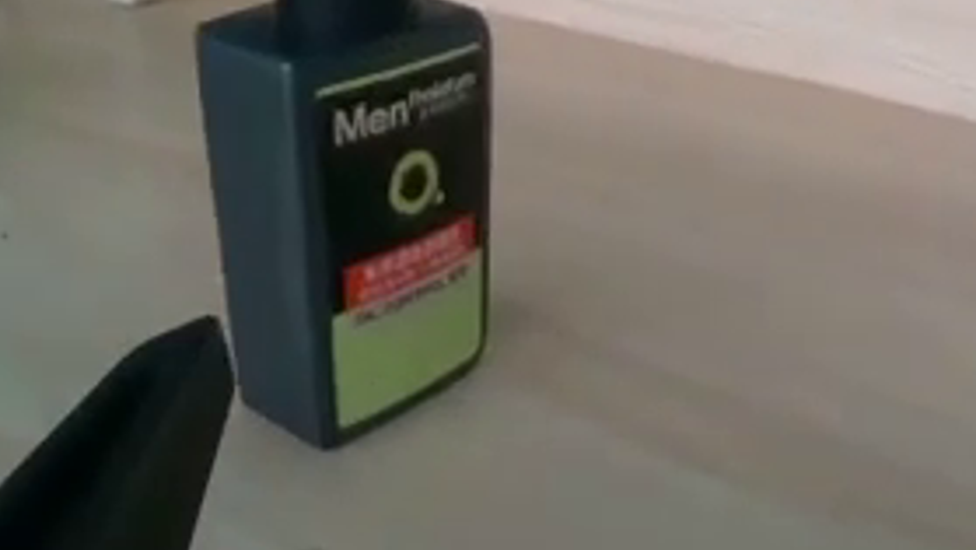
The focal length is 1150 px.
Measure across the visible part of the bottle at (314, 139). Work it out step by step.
Physical span ≈ 6.6 cm
Opposite edges: (208, 148), (487, 127)
Span in pixels = √((487 - 208)² + (148 - 127)²) = 280 px
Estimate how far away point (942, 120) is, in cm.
50.9
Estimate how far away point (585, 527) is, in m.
0.279
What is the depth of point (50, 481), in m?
0.093
